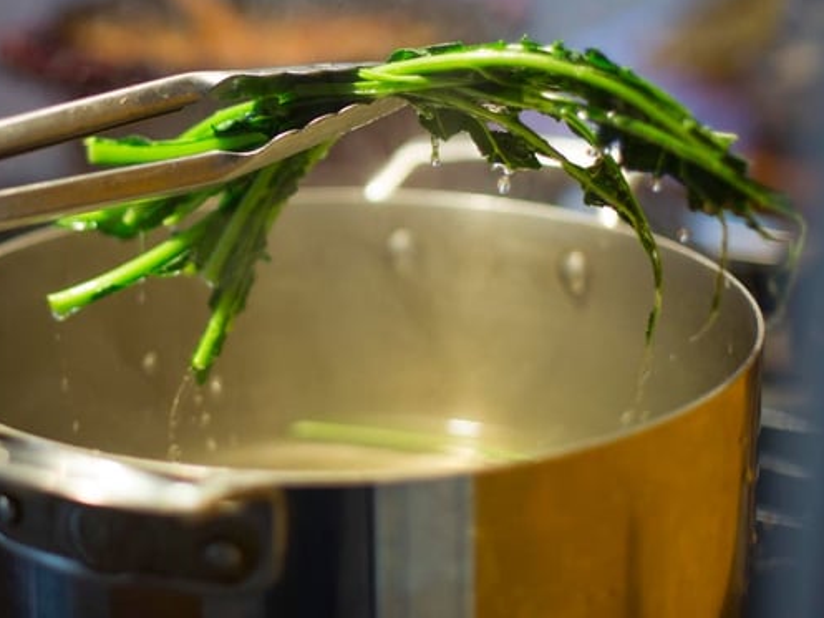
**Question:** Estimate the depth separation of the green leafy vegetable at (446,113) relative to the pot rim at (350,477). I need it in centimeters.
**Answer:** 12.9

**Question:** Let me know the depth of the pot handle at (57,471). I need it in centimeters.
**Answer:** 56.2

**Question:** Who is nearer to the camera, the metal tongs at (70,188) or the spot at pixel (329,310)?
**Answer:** metal tongs at (70,188)

